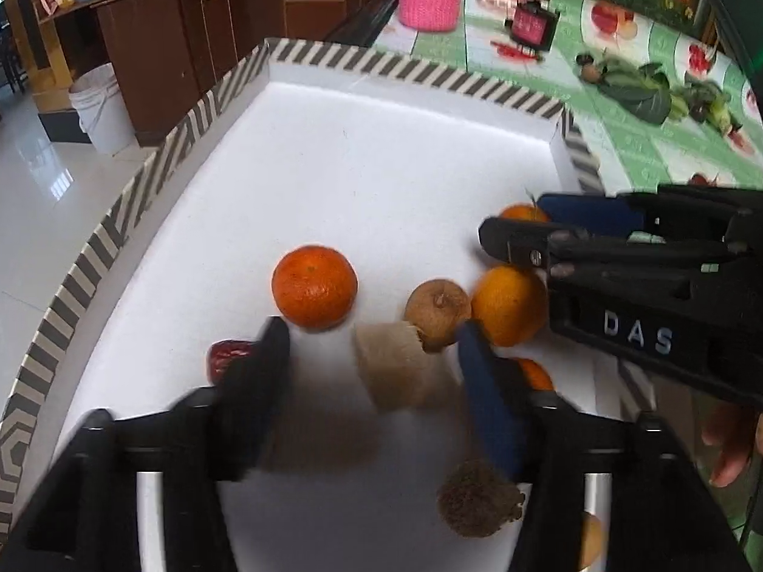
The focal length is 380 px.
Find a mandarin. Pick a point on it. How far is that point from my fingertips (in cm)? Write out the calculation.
Where the fingertips would meet: at (372, 335), depth: about 13.1 cm
Mandarin: at (314, 288), depth: about 13.3 cm
Forward = object depth - fingertip depth = 13.3 - 13.1 = 0.2 cm
Right of the fingertips: about -2.1 cm
Down from the fingertips: about -1.7 cm
Straight-line distance = sqrt(forward^2 + right^2 + down^2) = sqrt(0.2^2 + (-2.1)^2 + (-1.7)^2) = 2.7 cm
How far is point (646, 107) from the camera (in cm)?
31.6
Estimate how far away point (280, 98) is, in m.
0.252
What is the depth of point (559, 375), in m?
0.142
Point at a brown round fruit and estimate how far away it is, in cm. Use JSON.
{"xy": [436, 309], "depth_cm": 13.3}
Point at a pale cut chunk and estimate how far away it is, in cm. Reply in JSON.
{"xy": [395, 370], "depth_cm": 11.6}
